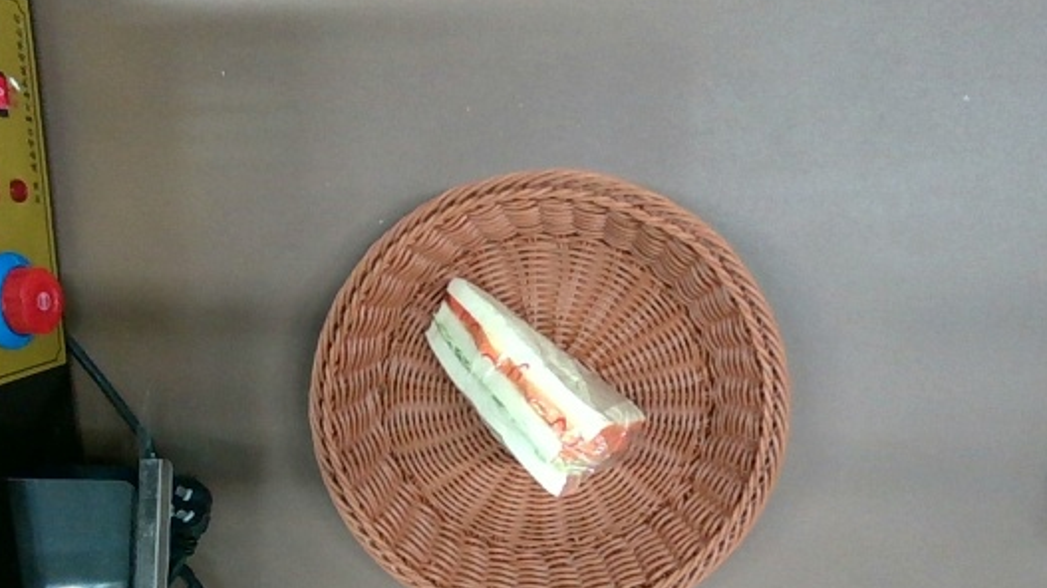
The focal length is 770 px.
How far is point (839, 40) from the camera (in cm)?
46.5
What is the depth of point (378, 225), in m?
0.509
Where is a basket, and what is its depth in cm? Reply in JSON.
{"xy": [718, 501], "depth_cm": 49.3}
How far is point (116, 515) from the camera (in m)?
0.501
